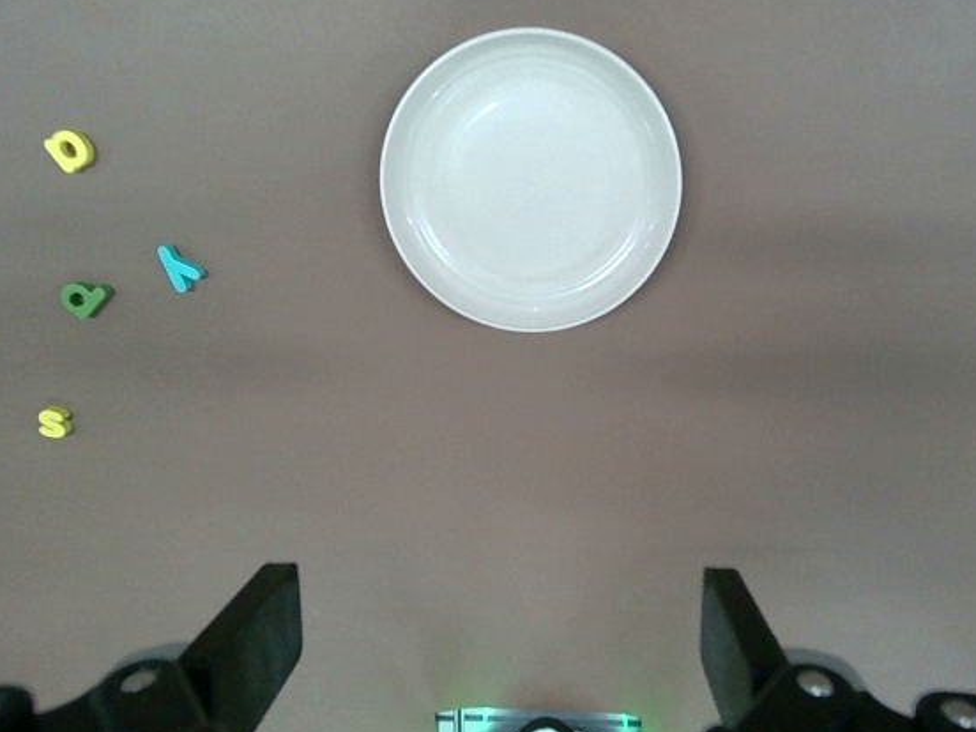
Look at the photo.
Input: what's the forward distance to the plate at (531, 170) from the fingertips along the approach axis
(Unit: centimetres) Roughly is fine. Answer in JSON.
Output: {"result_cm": 32}
Input: Which direction along the image's vertical axis must the gripper shift to point at the plate at (531, 170)? Answer in JSON.
Output: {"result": "up"}
